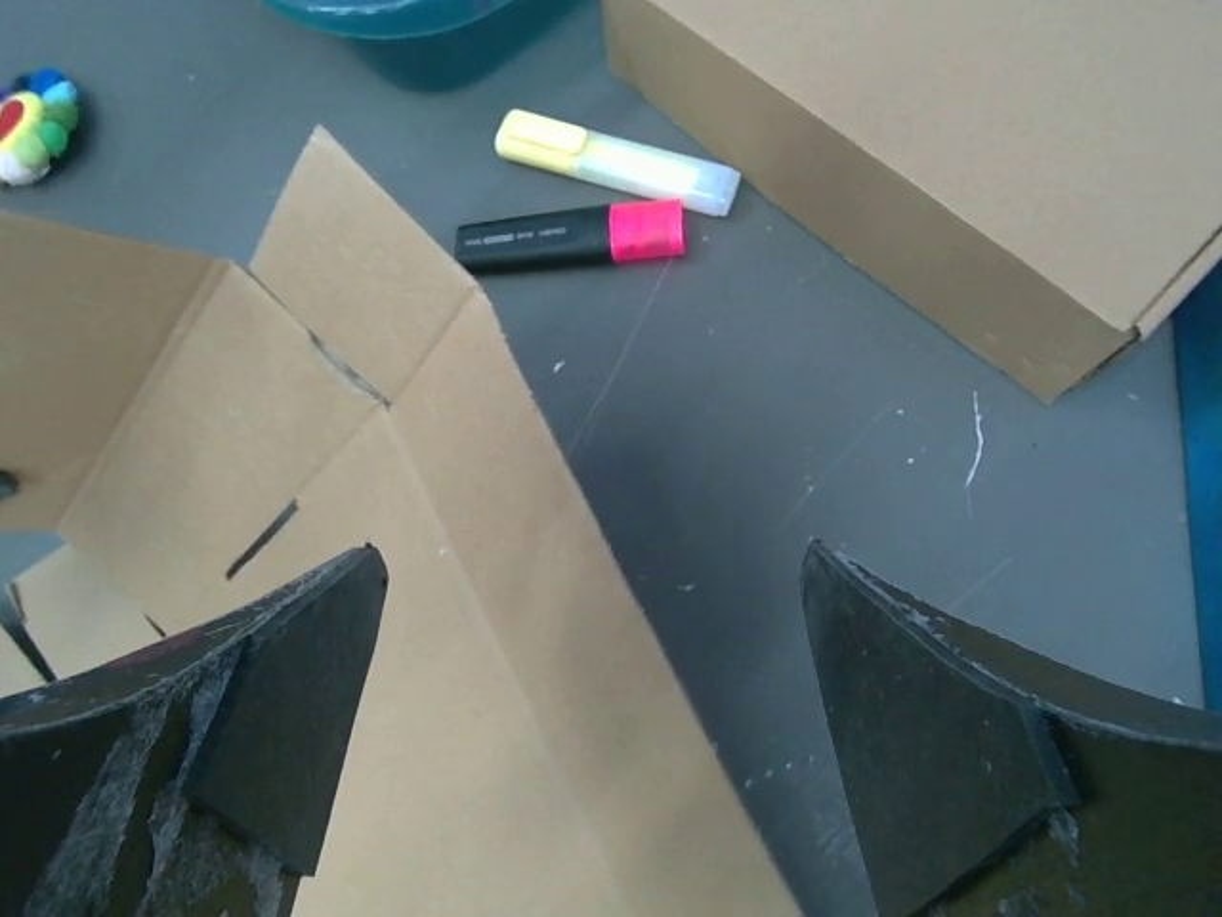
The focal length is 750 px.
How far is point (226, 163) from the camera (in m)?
0.39
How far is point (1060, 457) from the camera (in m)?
0.30
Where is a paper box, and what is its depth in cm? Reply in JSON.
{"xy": [218, 425], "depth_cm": 25.4}
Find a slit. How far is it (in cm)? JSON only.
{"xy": [270, 533], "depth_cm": 27.6}
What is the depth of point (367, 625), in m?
0.14
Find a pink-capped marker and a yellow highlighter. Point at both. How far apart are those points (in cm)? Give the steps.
Pink-capped marker: at (613, 234), depth ~ 33.1 cm
Yellow highlighter: at (562, 148), depth ~ 34.5 cm
Gap in the image plane ~ 5.0 cm
Depth gap = 34.5 - 33.1 = 1.4 cm
Straight-line distance = sqrt(gap in the image plane**2 + depth gap**2) = sqrt(5.0**2 + 1.4**2) = 5.2 cm
